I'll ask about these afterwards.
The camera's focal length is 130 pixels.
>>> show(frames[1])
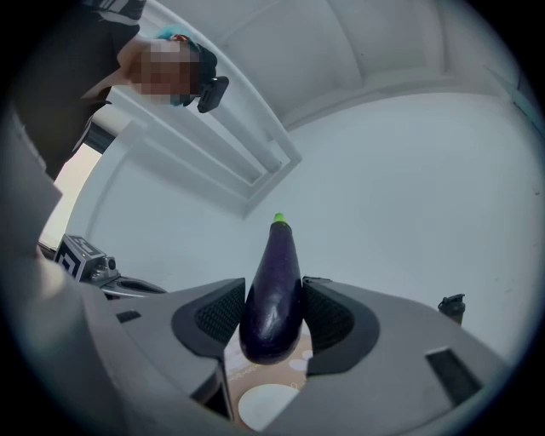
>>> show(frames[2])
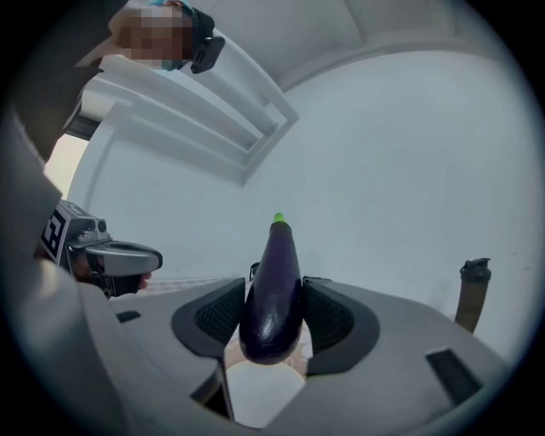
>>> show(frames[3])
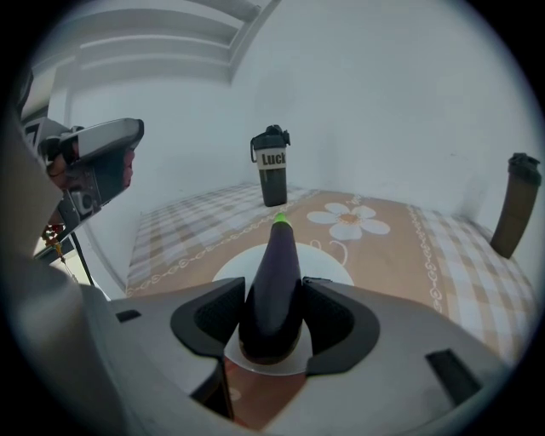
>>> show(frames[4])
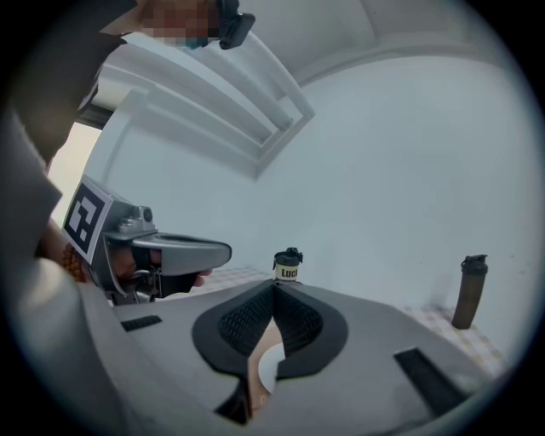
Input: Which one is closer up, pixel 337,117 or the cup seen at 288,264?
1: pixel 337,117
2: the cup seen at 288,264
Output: 2
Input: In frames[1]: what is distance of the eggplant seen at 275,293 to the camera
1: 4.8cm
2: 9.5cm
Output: 2
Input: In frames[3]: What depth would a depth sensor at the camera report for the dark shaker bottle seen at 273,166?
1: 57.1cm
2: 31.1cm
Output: 2
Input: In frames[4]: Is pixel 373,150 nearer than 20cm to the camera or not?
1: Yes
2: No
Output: 2
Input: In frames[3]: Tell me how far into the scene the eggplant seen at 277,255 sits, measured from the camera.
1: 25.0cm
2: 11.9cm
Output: 2
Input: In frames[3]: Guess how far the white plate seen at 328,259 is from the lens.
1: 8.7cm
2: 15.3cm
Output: 2
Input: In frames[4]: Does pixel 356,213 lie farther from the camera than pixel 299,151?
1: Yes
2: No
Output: 2
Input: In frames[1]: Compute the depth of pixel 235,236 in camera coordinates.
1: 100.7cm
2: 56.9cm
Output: 1
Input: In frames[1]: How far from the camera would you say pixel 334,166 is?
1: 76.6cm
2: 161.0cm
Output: 1
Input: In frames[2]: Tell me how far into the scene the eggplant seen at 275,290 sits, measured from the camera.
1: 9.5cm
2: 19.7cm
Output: 1
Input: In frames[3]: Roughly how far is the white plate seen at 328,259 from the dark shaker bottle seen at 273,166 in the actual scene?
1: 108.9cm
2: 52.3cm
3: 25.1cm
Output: 3
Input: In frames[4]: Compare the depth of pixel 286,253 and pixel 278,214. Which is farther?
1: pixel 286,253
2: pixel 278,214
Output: 2
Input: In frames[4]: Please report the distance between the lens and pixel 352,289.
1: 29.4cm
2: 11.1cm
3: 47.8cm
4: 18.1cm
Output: 3
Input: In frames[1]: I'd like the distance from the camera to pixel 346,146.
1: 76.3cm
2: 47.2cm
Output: 1
